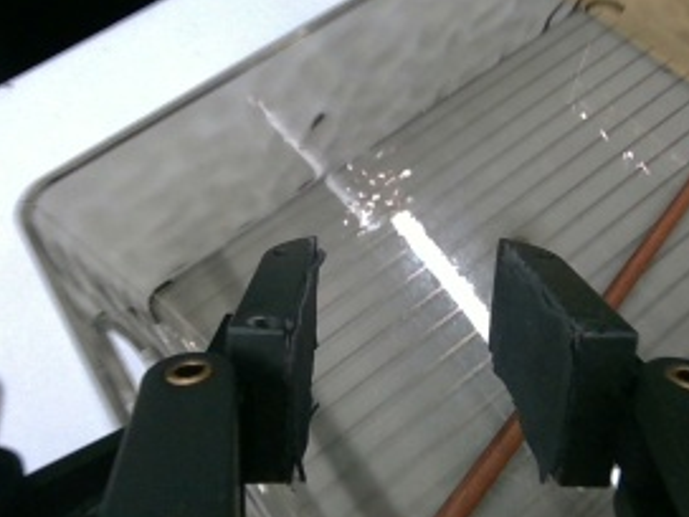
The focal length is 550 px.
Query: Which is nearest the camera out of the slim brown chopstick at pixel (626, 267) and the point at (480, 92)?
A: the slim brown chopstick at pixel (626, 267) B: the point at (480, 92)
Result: A
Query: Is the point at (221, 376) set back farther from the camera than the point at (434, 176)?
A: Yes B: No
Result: B
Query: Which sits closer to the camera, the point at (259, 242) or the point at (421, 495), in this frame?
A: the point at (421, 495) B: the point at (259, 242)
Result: A
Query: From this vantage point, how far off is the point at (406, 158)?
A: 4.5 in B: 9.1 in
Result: B
